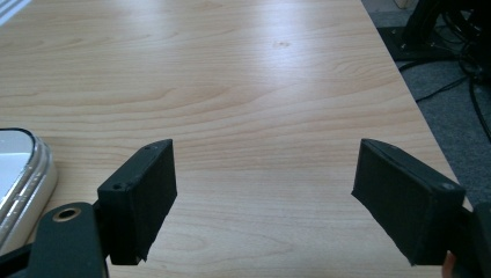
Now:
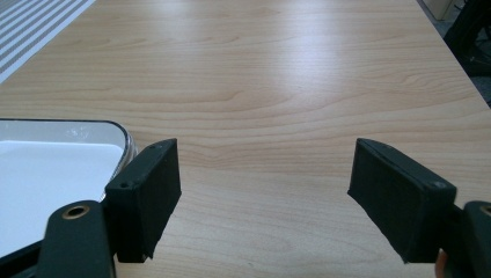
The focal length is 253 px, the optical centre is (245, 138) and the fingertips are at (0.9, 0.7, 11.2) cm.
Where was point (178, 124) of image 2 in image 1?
[108, 126]
